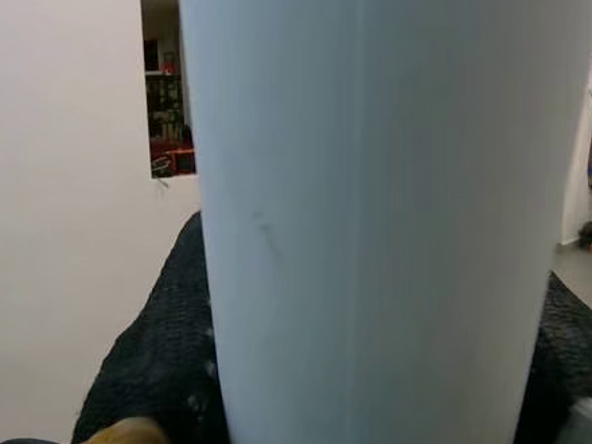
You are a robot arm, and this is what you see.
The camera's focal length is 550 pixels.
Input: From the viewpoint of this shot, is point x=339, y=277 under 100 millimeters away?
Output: Yes
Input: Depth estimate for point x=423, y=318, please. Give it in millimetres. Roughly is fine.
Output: 63 millimeters
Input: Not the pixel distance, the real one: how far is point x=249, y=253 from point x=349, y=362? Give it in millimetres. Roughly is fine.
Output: 17 millimeters
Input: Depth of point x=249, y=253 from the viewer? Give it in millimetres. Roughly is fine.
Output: 64 millimeters
